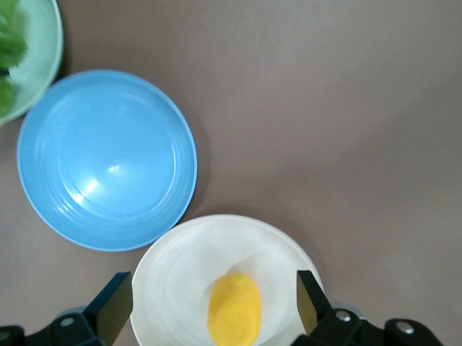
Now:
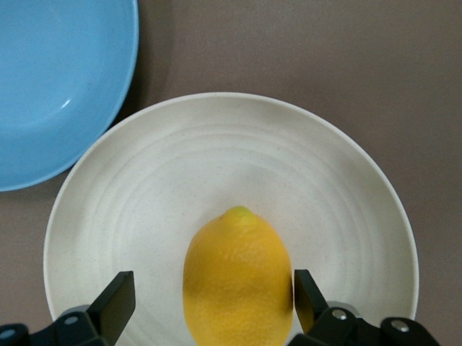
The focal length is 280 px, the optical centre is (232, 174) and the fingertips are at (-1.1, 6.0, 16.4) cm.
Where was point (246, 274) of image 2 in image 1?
[241, 308]
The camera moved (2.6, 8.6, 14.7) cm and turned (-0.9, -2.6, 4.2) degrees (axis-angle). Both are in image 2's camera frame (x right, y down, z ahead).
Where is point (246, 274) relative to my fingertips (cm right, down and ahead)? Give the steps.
Match in image 1: (241, 308)
Lens distortion: small, but there's too little parallax to triangulate reliably
Depth by eye ≈ 13.4 cm
Right of the camera = (x - centre x) × depth / focal length = (246 - 232) × 13.4 / 280 = 0.7 cm
Down from the camera = (y - centre y) × depth / focal length = (274 - 174) × 13.4 / 280 = 4.8 cm
From the fingertips = (right, down, depth) - fingertips = (0.7, 4.8, 13.4) - (-1.1, 6.0, 16.4) = (1.8, -1.2, -3.0) cm
Between the fingers? maybe
